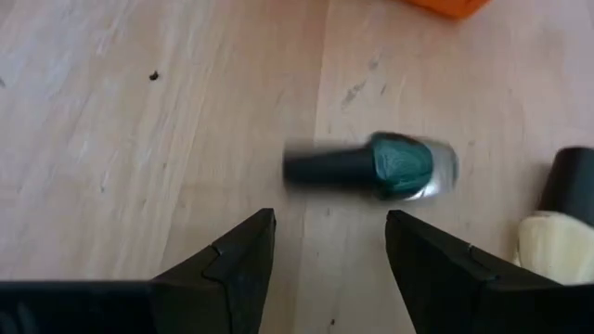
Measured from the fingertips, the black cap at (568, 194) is 82 mm away.
